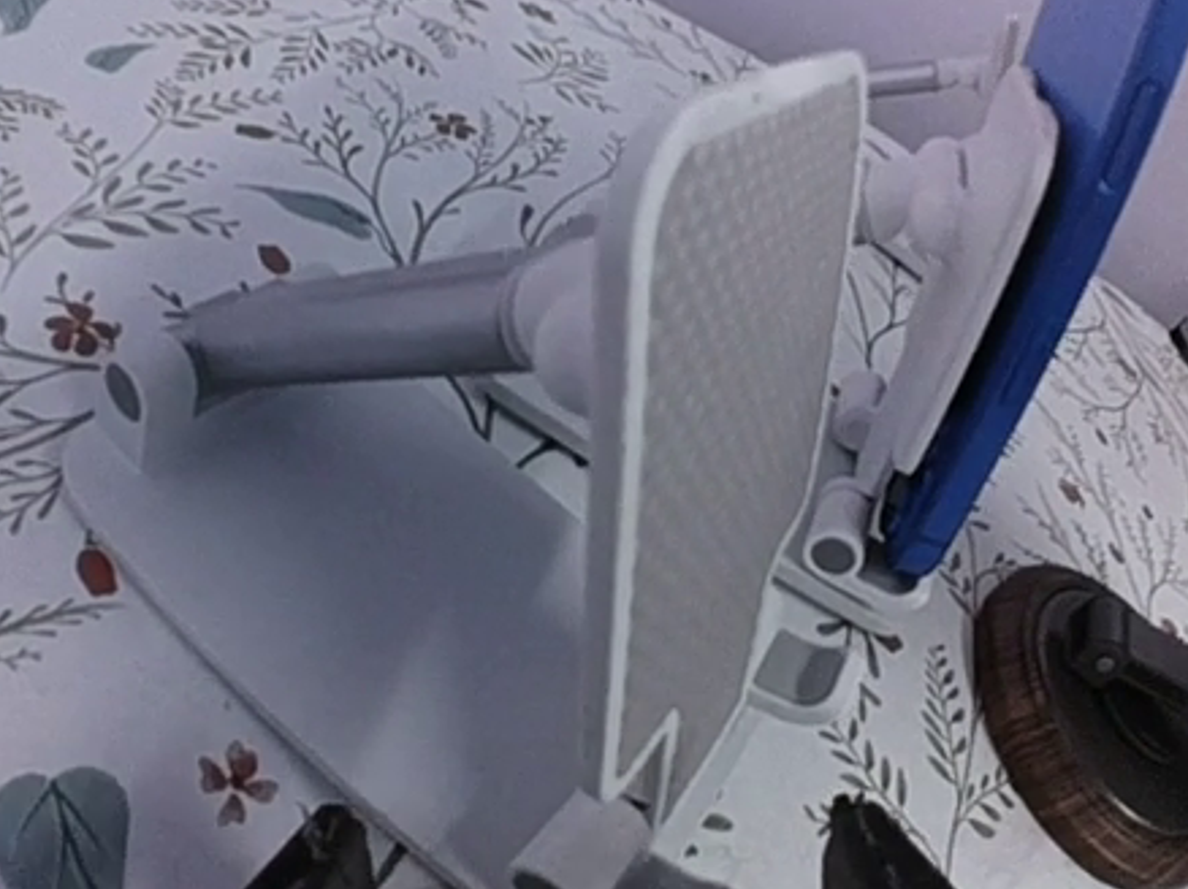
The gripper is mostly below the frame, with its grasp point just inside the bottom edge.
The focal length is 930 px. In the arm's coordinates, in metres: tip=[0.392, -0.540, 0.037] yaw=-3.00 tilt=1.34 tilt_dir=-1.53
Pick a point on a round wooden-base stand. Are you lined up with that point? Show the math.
Round wooden-base stand: at (1107, 725)
Spot straight below the gripper: (568, 872)
Error right in the picture: about 0.136 m
Error up in the picture: about 0.049 m
Picture right, in the arm's axes = (cos(yaw), sin(yaw)) = (cos(-3.00), sin(-3.00)) = (-0.990, -0.141)
Picture up, in the arm's axes = (-sin(yaw), cos(yaw)) = (0.141, -0.990)
Move = error right * picture right + error up * picture up = 0.136 * (-0.990, -0.141) + 0.049 * (0.141, -0.990) = (-0.128, -0.068) m
Target = tip + move = (0.392, -0.540) + (-0.128, -0.068) = (0.264, -0.608) m
Length of the move = sqrt((-0.128)^2 + (-0.068)^2) = 0.145 m
Lined up (within 0.02 m)? 0.145 >= 0.02, so no
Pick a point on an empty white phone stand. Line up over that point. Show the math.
Empty white phone stand: at (714, 426)
Spot straight below the gripper: (568, 872)
Error right in the picture: about -0.009 m (measured in the arm's xy plane; from this camera angle, the point appears right of the landing spot)
Error up in the picture: about 0.022 m
Picture right, in the arm's axes = (cos(yaw), sin(yaw)) = (cos(-3.00), sin(-3.00)) = (-0.990, -0.141)
Picture up, in the arm's axes = (-sin(yaw), cos(yaw)) = (0.141, -0.990)
Move = error right * picture right + error up * picture up = -0.009 * (-0.990, -0.141) + 0.022 * (0.141, -0.990) = (0.012, -0.021) m
Target = tip + move = (0.392, -0.540) + (0.012, -0.021) = (0.404, -0.561) m
Length of the move = sqrt(0.012^2 + (-0.021)^2) = 0.024 m
Lined up already (within 0.02 m)? 0.024 >= 0.02, so no
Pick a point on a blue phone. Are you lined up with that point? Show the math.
Blue phone: at (1094, 153)
Spot straight below the gripper: (568, 872)
Error right in the picture: about 0.046 m
Error up in the picture: about 0.076 m
Picture right, in the arm's axes = (cos(yaw), sin(yaw)) = (cos(-3.00), sin(-3.00)) = (-0.990, -0.141)
Picture up, in the arm's axes = (-sin(yaw), cos(yaw)) = (0.141, -0.990)
Move = error right * picture right + error up * picture up = 0.046 * (-0.990, -0.141) + 0.076 * (0.141, -0.990) = (-0.035, -0.082) m
Target = tip + move = (0.392, -0.540) + (-0.035, -0.082) = (0.357, -0.622) m
Length of the move = sqrt((-0.035)^2 + (-0.082)^2) = 0.089 m
Lined up (within 0.02 m)? 0.089 >= 0.02, so no
